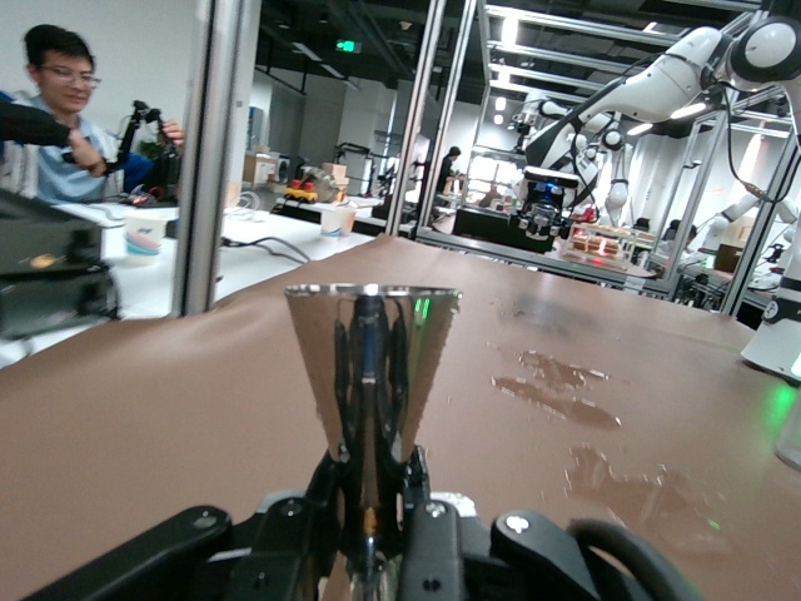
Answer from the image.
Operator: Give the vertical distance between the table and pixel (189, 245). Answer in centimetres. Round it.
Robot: 10 cm
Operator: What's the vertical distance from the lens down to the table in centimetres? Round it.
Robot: 23 cm
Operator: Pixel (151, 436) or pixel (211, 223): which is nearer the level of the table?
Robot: pixel (151, 436)
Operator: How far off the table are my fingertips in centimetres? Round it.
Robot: 13 cm
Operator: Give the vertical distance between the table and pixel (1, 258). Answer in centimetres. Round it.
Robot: 7 cm
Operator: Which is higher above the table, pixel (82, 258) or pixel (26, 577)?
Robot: pixel (82, 258)
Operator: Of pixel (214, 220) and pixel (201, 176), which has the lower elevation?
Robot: pixel (214, 220)
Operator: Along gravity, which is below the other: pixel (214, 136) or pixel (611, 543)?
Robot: pixel (611, 543)
